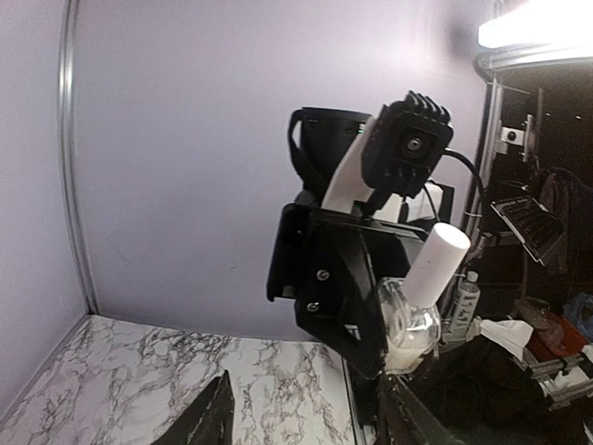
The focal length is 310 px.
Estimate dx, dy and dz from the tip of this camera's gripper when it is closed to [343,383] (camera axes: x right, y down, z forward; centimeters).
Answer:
(8.9, 28.9, 53.8)

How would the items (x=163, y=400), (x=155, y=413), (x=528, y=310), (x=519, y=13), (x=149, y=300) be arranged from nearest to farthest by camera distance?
(x=519, y=13)
(x=155, y=413)
(x=163, y=400)
(x=149, y=300)
(x=528, y=310)

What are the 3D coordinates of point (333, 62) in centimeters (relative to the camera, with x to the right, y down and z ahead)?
(6.3, -34.4, 58.8)

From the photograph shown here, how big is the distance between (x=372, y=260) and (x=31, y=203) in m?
0.751

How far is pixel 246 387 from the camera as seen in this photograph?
1.964 ft

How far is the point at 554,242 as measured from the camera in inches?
25.66

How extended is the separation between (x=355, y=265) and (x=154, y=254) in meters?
0.710

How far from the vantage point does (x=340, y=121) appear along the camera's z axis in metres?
0.233

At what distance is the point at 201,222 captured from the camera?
0.705 m

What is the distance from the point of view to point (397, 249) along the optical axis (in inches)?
6.66

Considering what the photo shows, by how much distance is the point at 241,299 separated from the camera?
0.778 meters

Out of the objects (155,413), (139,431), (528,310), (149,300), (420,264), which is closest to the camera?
(420,264)

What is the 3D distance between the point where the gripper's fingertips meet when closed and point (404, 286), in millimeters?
56

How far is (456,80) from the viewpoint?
59.5 centimetres

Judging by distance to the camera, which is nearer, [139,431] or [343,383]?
[139,431]

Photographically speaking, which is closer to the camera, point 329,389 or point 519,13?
point 519,13

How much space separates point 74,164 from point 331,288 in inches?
31.02

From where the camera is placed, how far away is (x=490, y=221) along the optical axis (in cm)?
69.4

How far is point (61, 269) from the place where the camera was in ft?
2.128

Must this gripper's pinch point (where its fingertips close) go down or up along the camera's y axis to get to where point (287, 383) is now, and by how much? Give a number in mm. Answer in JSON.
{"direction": "down", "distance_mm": 282}

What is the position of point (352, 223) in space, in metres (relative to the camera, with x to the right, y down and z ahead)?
(0.029, -0.003, 0.178)

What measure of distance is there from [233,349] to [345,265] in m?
0.651

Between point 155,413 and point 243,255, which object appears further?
point 243,255

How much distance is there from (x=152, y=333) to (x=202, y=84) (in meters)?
0.616

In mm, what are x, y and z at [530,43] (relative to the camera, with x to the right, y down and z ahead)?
(392, -318, 373)

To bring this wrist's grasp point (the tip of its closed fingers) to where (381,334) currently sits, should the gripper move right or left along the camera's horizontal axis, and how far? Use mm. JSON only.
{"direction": "right", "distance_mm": 30}

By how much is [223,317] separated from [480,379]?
0.660m
